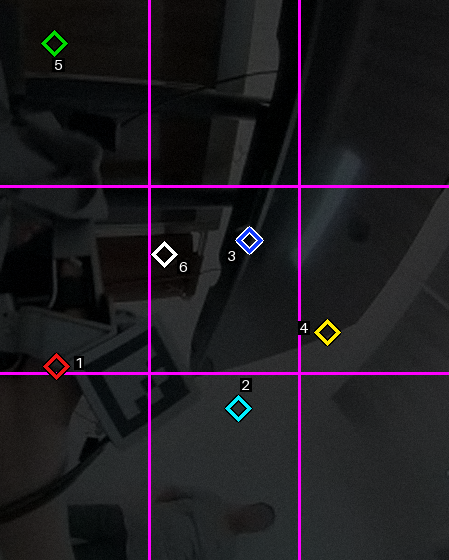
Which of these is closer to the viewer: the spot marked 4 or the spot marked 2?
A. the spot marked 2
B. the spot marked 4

B

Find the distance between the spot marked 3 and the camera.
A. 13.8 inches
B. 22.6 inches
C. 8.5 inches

B

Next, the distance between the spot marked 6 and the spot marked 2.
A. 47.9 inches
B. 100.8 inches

B

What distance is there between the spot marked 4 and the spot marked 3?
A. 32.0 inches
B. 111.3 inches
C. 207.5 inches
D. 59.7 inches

A

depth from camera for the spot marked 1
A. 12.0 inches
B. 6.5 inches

B

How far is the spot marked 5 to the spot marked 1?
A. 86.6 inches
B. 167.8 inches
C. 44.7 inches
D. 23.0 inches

D

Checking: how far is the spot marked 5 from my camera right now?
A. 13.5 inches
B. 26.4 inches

A

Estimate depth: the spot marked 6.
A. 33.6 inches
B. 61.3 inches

A

